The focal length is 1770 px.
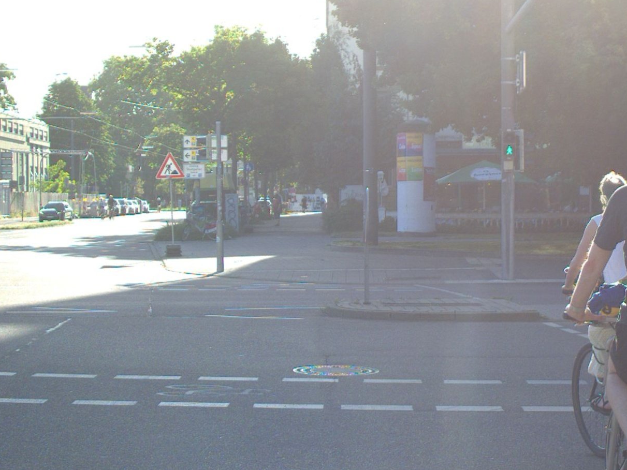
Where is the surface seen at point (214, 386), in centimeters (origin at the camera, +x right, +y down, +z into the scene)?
(-81, 123, 1453)

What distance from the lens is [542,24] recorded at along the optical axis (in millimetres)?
41399

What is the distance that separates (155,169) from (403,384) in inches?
1428

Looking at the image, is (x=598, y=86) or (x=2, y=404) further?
(x=598, y=86)

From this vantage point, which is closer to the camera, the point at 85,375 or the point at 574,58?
the point at 85,375

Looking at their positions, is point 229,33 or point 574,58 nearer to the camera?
point 574,58

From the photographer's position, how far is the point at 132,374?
15.3 meters

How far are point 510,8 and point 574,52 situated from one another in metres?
2.25

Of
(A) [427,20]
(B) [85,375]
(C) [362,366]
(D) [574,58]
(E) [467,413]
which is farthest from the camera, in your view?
(A) [427,20]

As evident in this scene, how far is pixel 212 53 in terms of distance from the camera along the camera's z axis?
73.3 meters

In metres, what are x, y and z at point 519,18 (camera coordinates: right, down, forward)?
(4.88, -5.08, 41.92)

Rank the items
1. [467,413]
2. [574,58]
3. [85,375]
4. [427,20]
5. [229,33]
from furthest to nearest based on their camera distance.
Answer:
[229,33] > [427,20] > [574,58] > [85,375] > [467,413]

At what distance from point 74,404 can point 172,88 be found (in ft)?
209

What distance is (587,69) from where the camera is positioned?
40.7 metres

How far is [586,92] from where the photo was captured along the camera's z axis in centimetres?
4151

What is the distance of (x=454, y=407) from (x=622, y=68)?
94.7 ft

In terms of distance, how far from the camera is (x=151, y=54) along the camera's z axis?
248ft

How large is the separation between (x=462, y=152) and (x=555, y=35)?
36229 mm

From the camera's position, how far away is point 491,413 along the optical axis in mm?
13021

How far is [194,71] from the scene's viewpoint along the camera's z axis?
2881 inches

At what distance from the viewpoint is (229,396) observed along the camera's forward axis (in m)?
13.9

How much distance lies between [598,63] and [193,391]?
28115 mm

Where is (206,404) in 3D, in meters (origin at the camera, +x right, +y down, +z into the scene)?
(-0.80, 1.27, 13.41)
